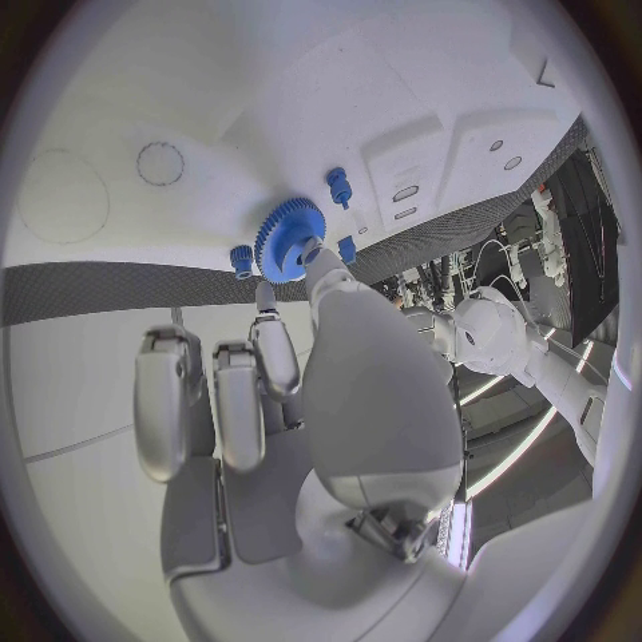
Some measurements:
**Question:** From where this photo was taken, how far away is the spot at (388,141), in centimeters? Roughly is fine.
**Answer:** approx. 8 cm

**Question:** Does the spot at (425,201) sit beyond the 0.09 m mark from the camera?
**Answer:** yes

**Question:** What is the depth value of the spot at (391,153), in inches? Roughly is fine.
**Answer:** approx. 3 in

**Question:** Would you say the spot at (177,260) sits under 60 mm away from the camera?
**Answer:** no

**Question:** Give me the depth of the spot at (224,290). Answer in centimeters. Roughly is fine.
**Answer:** approx. 26 cm

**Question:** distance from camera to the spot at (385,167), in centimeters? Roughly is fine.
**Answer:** approx. 10 cm

